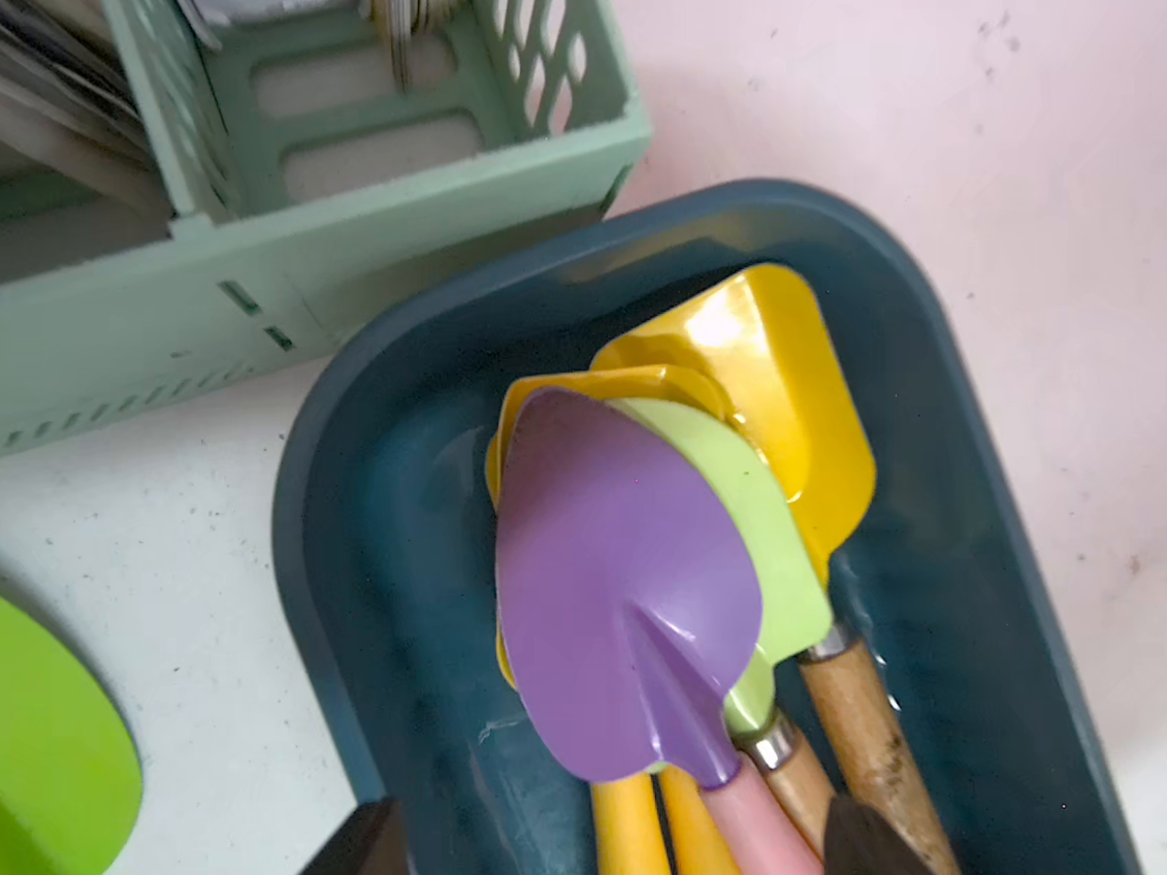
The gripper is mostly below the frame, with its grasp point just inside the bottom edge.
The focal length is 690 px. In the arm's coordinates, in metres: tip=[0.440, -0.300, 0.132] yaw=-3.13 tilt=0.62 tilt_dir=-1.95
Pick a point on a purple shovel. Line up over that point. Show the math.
Purple shovel: at (629, 603)
Where the gripper would land: (536, 721)
Gap right in the image ~ 0.019 m
Gap up in the image ~ 0.025 m
Image right, in the arm's axes = (cos(yaw), sin(yaw)) = (cos(-3.13), sin(-3.13)) = (-1.000, -0.012)
Image up, in the arm's axes = (-sin(yaw), cos(yaw)) = (0.012, -1.000)
Move = gap right * image right + gap up * image up = 0.019 * (-1.000, -0.012) + 0.025 * (0.012, -1.000) = (-0.019, -0.025) m
Target = tip + move = (0.440, -0.300) + (-0.019, -0.025) = (0.421, -0.325) m
Length of the move = sqrt((-0.019)**2 + (-0.025)**2) = 0.031 m
Lined up already (within 0.02 m)? 0.031 >= 0.02, so no
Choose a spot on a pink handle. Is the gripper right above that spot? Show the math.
Pink handle: at (774, 856)
Where the gripper would land: (536, 721)
Gap right in the image ~ 0.065 m
Gap up in the image ~ -0.039 m
Image right, in the arm's axes = (cos(yaw), sin(yaw)) = (cos(-3.13), sin(-3.13)) = (-1.000, -0.012)
Image up, in the arm's axes = (-sin(yaw), cos(yaw)) = (0.012, -1.000)
Move = gap right * image right + gap up * image up = 0.065 * (-1.000, -0.012) + (-0.039) * (0.012, -1.000) = (-0.065, 0.038) m
Target = tip + move = (0.440, -0.300) + (-0.065, 0.038) = (0.375, -0.262) m
Length of the move = sqrt((-0.065)**2 + 0.038**2) = 0.075 m
Lined up (within 0.02 m)? 0.075 >= 0.02, so no
